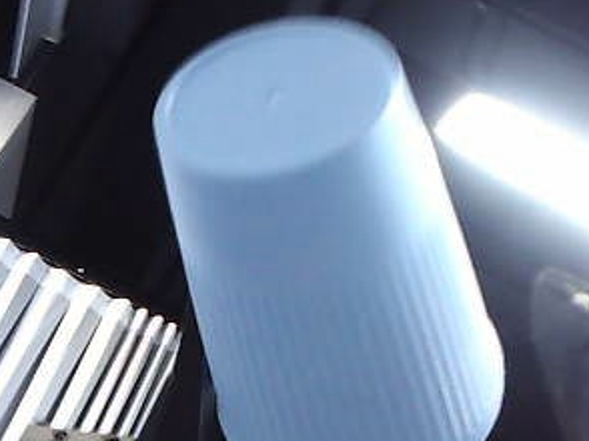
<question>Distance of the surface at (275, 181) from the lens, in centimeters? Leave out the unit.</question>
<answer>15.1</answer>
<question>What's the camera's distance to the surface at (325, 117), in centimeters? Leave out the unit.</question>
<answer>16.1</answer>
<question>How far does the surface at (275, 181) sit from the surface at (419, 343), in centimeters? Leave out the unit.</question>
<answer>3.7</answer>
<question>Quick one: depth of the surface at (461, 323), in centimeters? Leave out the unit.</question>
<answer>16.8</answer>
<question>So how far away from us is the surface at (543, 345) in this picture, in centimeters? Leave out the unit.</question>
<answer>13.3</answer>
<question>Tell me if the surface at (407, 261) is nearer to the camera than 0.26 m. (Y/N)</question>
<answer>Y</answer>
